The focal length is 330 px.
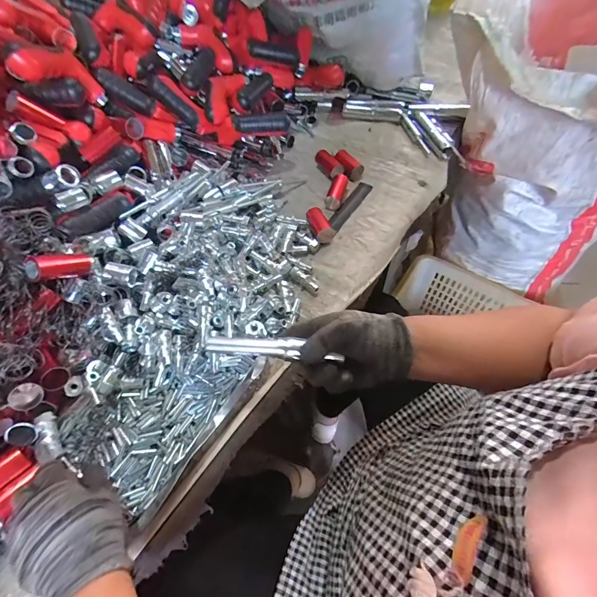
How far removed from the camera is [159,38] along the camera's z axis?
0.695 meters

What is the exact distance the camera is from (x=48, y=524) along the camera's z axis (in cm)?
27.2

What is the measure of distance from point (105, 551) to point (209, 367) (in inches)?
7.90

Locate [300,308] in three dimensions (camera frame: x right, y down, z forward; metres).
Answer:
(0.003, 0.014, 0.500)

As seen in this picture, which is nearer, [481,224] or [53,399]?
[53,399]

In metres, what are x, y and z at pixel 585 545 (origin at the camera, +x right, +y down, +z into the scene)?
(0.134, 0.115, 0.156)

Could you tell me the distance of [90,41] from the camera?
537 mm

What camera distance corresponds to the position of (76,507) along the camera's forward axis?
28.7cm

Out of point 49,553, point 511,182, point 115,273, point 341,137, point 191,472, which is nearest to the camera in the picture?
point 49,553

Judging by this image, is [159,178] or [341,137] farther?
[341,137]

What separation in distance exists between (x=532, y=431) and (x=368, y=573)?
0.153 metres

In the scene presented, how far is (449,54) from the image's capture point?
954mm

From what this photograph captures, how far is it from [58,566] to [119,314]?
0.851 feet

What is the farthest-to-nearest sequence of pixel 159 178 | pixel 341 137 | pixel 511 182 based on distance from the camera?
pixel 341 137 → pixel 511 182 → pixel 159 178

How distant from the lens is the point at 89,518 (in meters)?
0.288

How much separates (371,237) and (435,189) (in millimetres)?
186

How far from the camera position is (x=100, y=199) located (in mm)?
510

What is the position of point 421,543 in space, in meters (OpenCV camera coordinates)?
(0.081, 0.162, 0.220)

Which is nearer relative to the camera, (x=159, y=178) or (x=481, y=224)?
(x=159, y=178)

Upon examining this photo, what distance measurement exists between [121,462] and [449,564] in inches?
13.81

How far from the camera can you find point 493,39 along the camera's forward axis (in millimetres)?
472

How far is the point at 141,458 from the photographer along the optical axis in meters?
0.391

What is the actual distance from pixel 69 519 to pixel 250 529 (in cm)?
33.0
